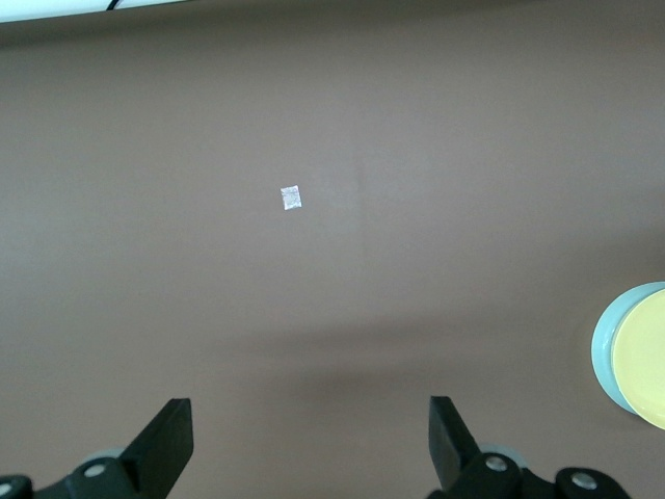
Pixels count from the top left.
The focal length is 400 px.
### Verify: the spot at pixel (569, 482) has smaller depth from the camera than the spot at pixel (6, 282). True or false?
true

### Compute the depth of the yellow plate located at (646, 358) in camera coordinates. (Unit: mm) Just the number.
504

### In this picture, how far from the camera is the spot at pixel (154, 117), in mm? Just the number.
546

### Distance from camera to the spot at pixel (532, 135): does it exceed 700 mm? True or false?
false

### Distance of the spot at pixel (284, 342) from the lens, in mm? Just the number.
550

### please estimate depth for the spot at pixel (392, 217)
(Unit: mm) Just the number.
535

